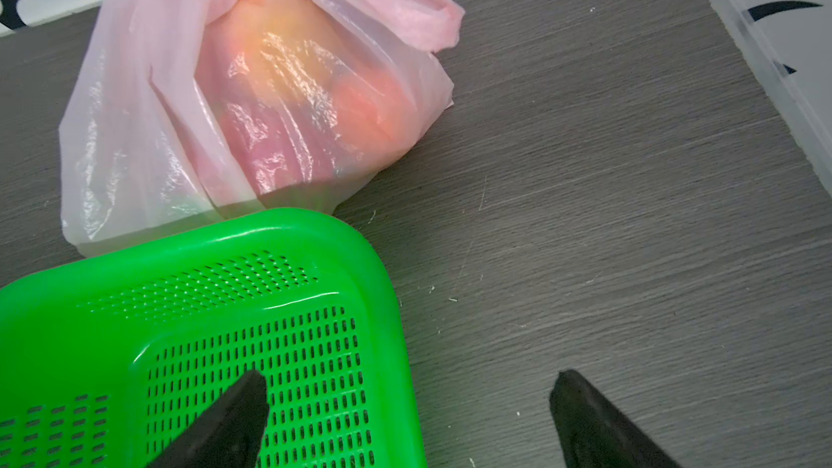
I want to touch the plastic bag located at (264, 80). How should I move, in my own frame? Measure in mm.
92 millimetres left, then 54 millimetres up, then 140 millimetres forward
In the direction the fingers point, how far is the green basket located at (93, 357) ahead of the jaws? Measure in mm.
99 millimetres
